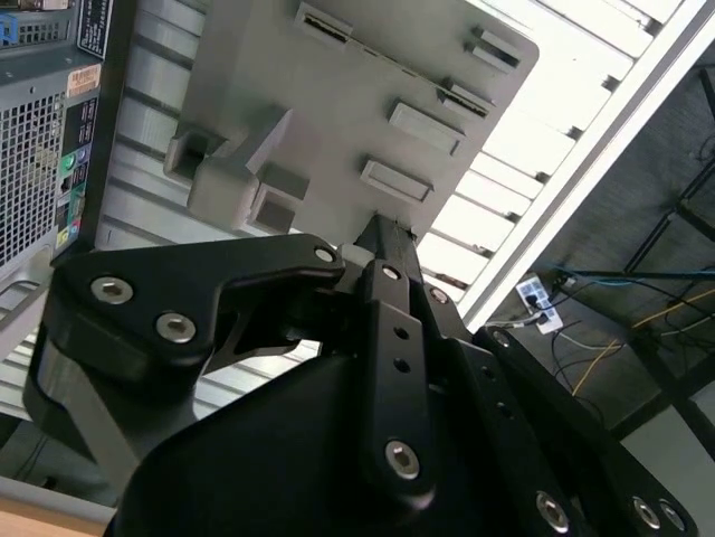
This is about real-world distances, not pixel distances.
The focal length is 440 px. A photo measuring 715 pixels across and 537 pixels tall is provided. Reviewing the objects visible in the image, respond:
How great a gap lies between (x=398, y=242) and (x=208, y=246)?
7.6 cm

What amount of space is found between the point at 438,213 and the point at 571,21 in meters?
0.16

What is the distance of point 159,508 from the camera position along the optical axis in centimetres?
5.2

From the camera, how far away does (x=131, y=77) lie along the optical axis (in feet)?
1.07

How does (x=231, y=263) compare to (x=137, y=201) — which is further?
(x=137, y=201)

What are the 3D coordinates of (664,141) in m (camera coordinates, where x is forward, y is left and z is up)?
(1.141, -0.804, 0.322)

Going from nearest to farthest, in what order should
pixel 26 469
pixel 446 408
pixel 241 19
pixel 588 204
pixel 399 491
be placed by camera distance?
pixel 399 491
pixel 446 408
pixel 241 19
pixel 588 204
pixel 26 469

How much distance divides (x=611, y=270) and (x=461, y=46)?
50.18 inches

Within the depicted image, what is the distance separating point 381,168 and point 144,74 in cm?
18.9

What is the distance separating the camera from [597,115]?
329 millimetres

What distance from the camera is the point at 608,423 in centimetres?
168.1

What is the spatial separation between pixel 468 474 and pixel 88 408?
0.07m

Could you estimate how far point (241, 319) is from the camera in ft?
0.33

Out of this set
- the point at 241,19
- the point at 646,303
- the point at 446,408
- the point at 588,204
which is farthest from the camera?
the point at 646,303

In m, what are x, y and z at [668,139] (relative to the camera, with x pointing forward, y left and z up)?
(1.137, -0.813, 0.326)

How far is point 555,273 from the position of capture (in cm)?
136.1

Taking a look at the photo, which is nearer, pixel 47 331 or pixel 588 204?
pixel 47 331

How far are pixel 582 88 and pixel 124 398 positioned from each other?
1.162ft

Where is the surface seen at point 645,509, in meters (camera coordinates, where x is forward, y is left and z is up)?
(0.081, -0.054, -0.045)

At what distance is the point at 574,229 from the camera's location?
1.29m

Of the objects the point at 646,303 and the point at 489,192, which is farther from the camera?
the point at 646,303

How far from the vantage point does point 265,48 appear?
30.8 cm

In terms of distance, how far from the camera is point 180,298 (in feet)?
0.26
